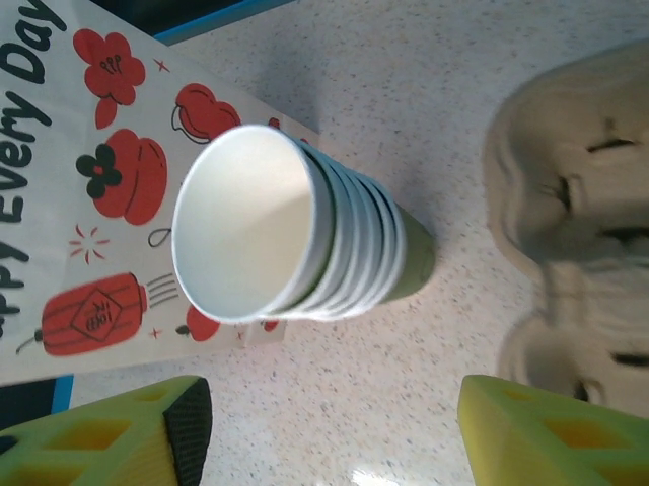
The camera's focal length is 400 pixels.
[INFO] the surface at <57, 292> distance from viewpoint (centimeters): 21.4
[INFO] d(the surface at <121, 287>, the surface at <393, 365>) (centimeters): 21.4
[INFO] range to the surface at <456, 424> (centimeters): 29.5
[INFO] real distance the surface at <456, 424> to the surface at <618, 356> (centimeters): 13.9
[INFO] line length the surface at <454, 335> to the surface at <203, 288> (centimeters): 19.9
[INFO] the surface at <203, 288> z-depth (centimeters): 19.4
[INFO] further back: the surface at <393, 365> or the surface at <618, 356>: surface at <393, 365>
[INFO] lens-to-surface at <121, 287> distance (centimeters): 24.3
